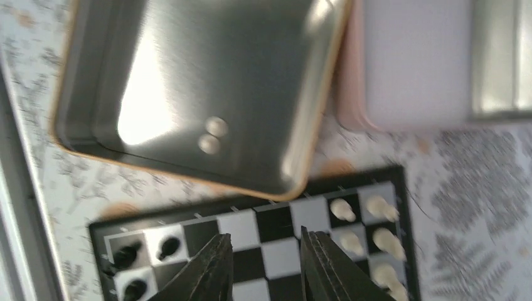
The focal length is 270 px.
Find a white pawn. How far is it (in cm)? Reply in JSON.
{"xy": [340, 207], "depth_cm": 23.9}
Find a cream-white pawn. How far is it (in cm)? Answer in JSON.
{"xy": [386, 241], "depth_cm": 24.2}
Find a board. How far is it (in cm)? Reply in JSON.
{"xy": [263, 222], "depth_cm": 23.6}
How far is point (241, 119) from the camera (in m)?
0.24
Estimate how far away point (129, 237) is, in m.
0.23
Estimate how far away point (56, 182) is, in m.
0.23
